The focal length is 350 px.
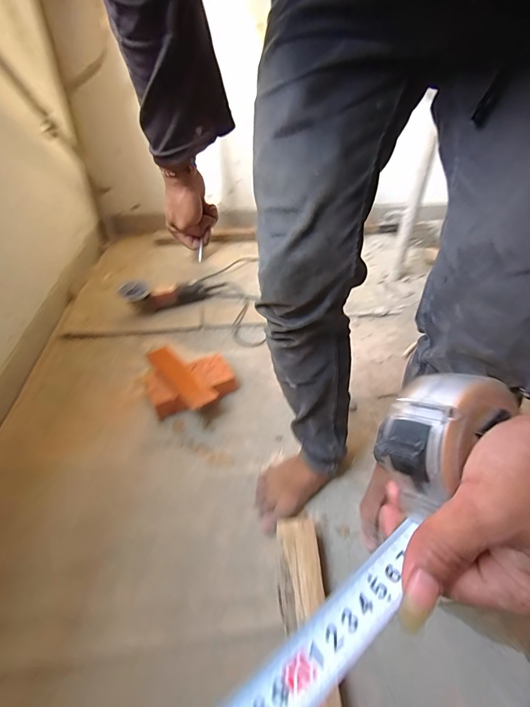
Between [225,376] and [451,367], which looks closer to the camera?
[451,367]

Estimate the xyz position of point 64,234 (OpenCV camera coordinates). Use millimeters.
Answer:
(-657, -388, 1158)

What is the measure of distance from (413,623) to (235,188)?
66.40 inches

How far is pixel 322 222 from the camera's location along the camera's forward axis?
1.118ft

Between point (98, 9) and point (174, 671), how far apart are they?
5.490 feet

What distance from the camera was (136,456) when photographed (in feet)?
2.33

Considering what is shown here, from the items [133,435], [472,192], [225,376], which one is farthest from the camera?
[225,376]

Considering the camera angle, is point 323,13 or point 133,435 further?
point 133,435

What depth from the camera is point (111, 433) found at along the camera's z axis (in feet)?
2.44

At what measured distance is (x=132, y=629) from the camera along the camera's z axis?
504mm

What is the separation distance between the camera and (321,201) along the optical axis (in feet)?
1.10

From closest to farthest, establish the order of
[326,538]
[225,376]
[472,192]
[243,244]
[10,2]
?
[472,192], [326,538], [225,376], [10,2], [243,244]

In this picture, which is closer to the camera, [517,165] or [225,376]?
[517,165]

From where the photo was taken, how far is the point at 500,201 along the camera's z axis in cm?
25.3

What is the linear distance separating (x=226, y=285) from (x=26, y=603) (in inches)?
37.66

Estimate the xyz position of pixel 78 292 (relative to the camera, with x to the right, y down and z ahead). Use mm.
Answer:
(-617, -200, 1169)

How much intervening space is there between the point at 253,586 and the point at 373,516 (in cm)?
21.4

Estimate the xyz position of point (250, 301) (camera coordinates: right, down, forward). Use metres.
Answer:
(-0.046, -0.171, 1.162)

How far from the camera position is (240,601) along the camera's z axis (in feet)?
1.72

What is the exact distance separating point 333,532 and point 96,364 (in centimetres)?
70.1

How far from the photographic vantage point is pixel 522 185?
0.24 metres

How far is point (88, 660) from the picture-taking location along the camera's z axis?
48.2 cm

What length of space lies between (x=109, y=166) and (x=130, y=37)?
1.34 metres
